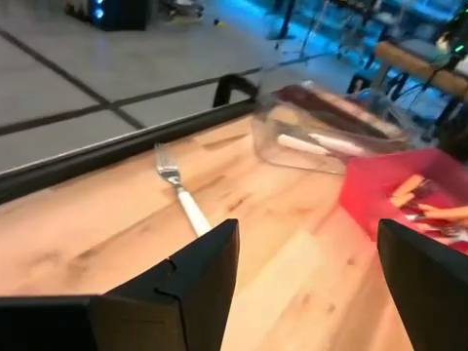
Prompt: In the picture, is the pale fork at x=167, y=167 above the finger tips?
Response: yes

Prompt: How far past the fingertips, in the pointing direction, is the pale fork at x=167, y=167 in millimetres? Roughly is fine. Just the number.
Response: 293

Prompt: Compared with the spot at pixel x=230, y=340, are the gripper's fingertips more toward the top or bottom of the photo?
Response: top

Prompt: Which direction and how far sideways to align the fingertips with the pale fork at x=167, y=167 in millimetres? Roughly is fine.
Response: left by 158

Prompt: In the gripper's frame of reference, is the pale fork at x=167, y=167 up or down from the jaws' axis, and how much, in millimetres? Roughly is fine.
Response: down by 70

